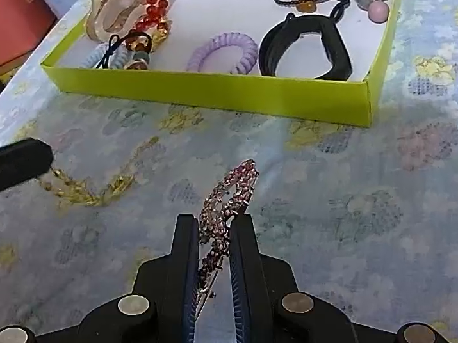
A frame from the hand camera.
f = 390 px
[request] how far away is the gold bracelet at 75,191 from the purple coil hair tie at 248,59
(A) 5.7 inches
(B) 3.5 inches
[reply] A
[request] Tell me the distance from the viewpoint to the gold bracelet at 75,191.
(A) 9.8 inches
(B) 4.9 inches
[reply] A
